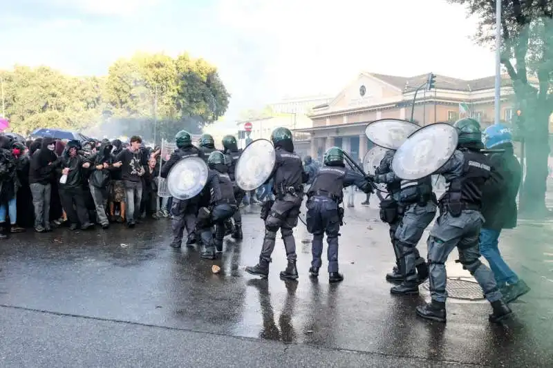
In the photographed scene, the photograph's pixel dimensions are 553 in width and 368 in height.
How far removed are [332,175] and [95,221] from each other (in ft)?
20.6

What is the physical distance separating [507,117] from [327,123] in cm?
3132

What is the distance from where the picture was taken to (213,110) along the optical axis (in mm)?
41344

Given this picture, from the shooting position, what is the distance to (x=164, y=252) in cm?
752

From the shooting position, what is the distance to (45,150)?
28.8 ft

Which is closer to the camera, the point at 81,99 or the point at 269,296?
the point at 269,296

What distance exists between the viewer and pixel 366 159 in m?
7.14

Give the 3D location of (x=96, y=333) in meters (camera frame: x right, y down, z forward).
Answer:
(-1.53, 1.28, 4.09)

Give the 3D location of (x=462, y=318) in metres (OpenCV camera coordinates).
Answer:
(1.81, 1.31, 4.67)

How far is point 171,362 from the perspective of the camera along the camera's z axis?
355 cm

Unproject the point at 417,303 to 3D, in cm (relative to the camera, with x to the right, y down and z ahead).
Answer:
(152, 128, 516)

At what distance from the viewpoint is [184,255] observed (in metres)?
7.36

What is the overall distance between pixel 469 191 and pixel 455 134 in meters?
0.58

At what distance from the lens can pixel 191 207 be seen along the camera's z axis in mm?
7730

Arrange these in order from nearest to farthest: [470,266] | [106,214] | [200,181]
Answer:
[470,266] → [200,181] → [106,214]

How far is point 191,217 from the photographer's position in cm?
783

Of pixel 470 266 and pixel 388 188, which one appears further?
pixel 388 188

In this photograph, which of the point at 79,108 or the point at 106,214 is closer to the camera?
the point at 106,214

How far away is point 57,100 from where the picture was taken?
1575 inches

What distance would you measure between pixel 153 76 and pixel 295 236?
1287 inches

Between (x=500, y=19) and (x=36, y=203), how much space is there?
12.2m

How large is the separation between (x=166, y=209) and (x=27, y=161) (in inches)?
132

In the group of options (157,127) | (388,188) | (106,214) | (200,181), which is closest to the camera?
(388,188)
